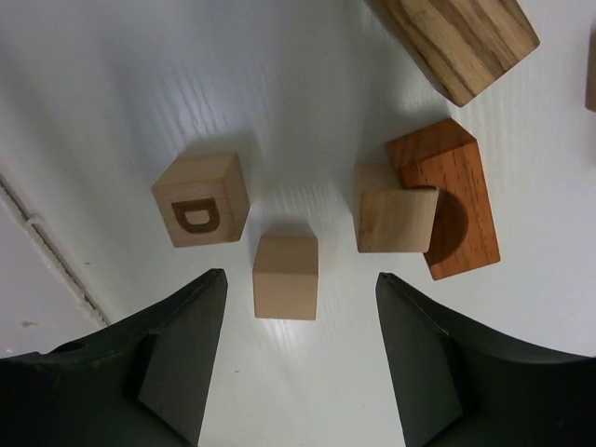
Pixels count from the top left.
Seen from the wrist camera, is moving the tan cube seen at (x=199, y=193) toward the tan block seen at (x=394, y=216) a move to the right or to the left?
right
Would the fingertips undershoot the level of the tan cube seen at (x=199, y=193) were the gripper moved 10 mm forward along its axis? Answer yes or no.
yes
